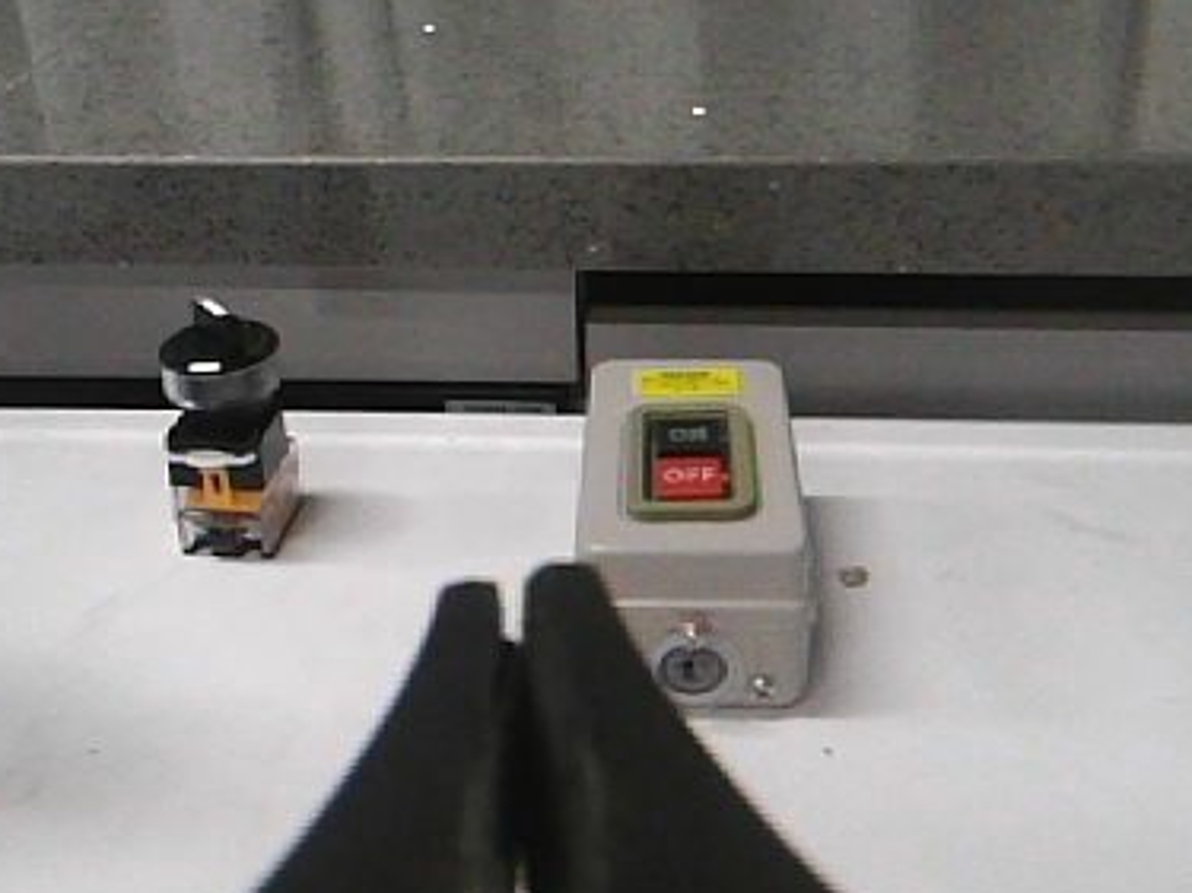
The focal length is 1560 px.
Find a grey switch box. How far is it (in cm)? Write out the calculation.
Pixel: (694, 532)
Edges: (580, 533), (808, 533)
Size in the image = 808 - 580 = 228 px
True size: about 5.6 cm
Depth = focal length * true size / size in the image = 1560 * 5.6 / 228 = 38.3 cm
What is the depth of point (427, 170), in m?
0.50
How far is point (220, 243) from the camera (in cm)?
51.9
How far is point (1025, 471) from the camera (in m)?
0.49
